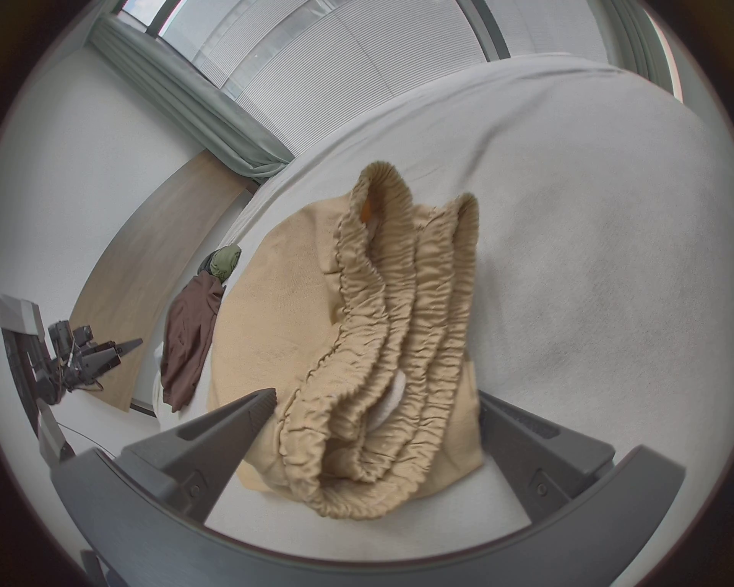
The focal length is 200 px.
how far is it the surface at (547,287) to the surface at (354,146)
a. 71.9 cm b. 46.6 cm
b.
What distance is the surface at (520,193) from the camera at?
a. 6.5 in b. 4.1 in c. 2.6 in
b.
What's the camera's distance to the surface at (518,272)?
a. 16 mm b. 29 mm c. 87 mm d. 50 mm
c.
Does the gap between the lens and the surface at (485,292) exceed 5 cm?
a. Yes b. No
a.
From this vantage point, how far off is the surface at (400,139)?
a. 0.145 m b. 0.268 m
b.
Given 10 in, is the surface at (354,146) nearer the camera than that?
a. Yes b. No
b.
